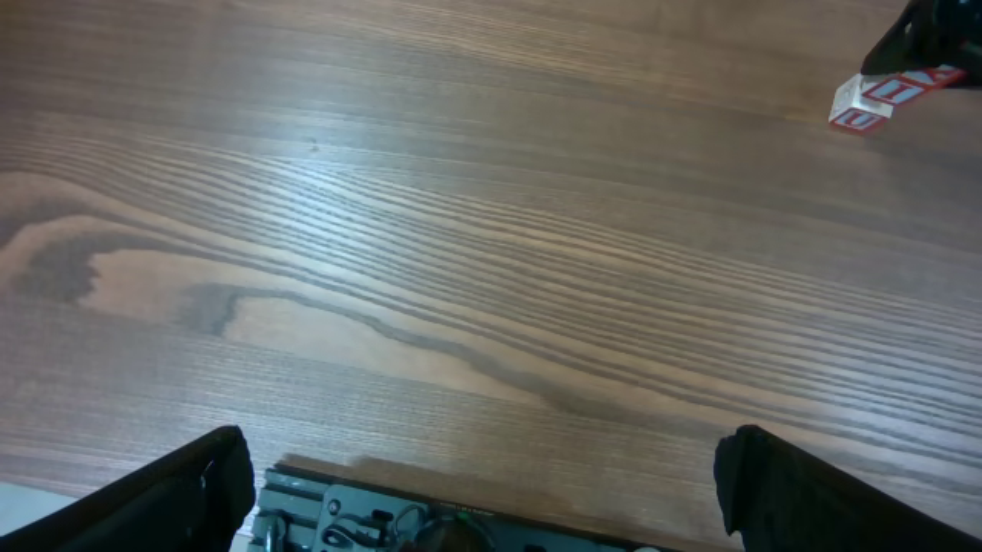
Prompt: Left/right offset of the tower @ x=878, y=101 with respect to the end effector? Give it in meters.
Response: Looks like 0.292m right.

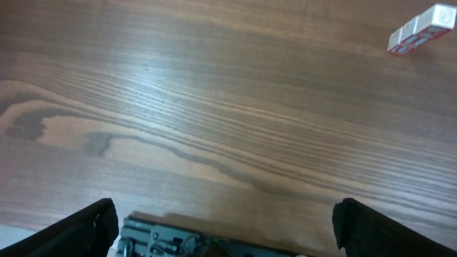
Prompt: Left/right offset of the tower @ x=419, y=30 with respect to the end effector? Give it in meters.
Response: Looks like 0.280m right.

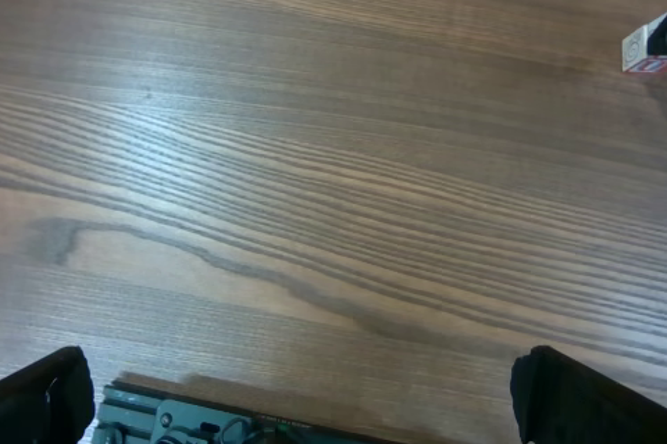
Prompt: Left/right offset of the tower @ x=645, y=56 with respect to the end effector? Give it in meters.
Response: Looks like 0.279m right.

